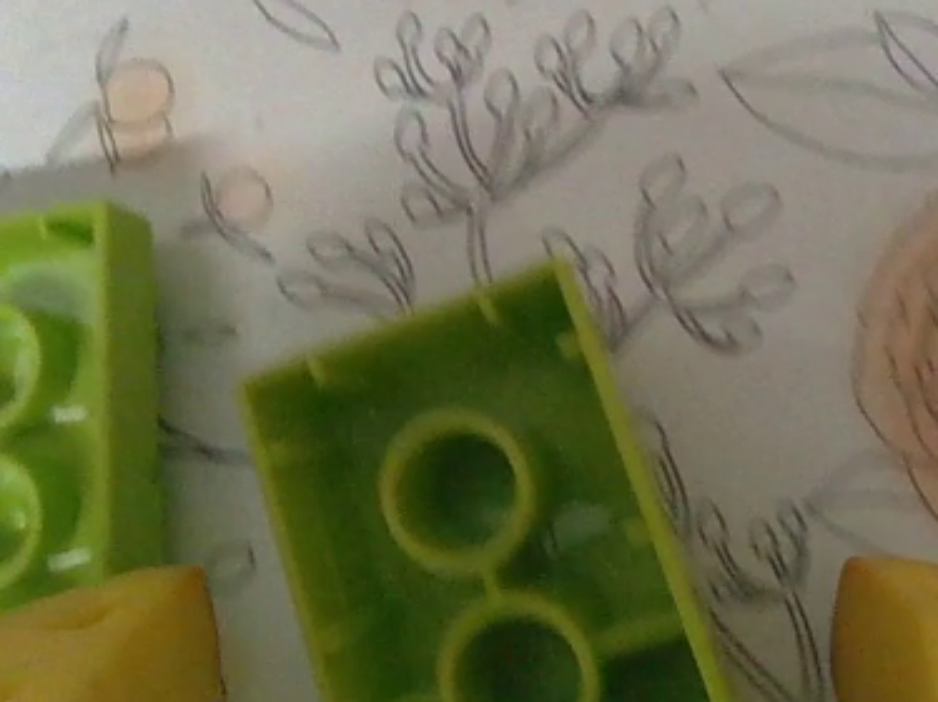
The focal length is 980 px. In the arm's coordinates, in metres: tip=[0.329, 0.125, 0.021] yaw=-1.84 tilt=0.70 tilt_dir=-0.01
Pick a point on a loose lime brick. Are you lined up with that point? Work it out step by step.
Loose lime brick: pixel (482, 620)
Spot straight below the gripper: (526, 615)
Offset right in the picture ≈ -0.004 m
Offset up in the picture ≈ -0.001 m
Picture right, in the arm's axes = (cos(yaw), sin(yaw)) = (cos(-1.84), sin(-1.84)) = (-0.266, -0.964)
Picture up, in the arm's axes = (-sin(yaw), cos(yaw)) = (0.964, -0.266)
Move = offset right · picture right + offset up · picture up = -0.004 · (-0.266, -0.964) + (-0.001) · (0.964, -0.266) = (0.000, 0.004) m
Target = tip + move = (0.329, 0.125) + (0.000, 0.004) = (0.329, 0.129) m
Distance to move = √(0.000² + 0.004²) = 0.004 m
Lined up (within 0.02 m)? 0.004 < 0.02, so yes
